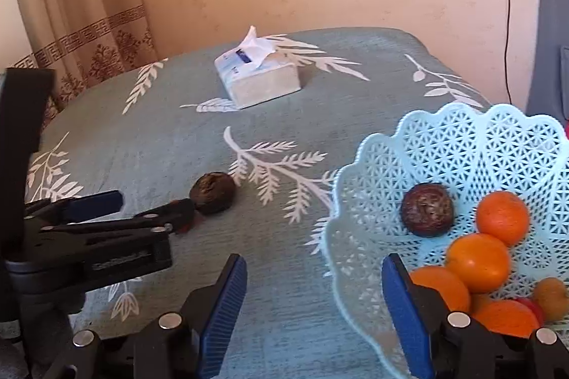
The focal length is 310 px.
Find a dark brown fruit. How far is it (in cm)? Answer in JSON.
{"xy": [428, 211], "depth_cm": 19.2}
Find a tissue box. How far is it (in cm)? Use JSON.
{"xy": [274, 80], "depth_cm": 38.2}
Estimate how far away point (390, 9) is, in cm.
103.7
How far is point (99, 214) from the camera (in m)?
0.21
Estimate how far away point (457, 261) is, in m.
0.16
